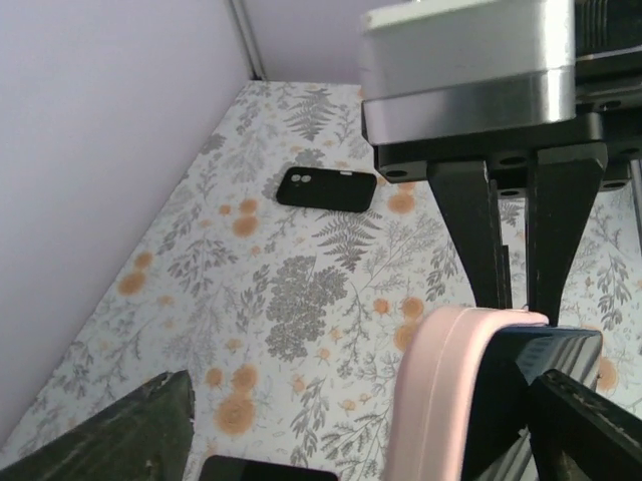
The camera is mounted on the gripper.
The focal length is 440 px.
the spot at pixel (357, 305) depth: 21.8 inches
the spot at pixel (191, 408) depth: 3.9 inches
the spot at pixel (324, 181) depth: 27.3 inches
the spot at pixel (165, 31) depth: 27.2 inches
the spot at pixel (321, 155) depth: 29.1 inches
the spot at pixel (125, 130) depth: 25.5 inches
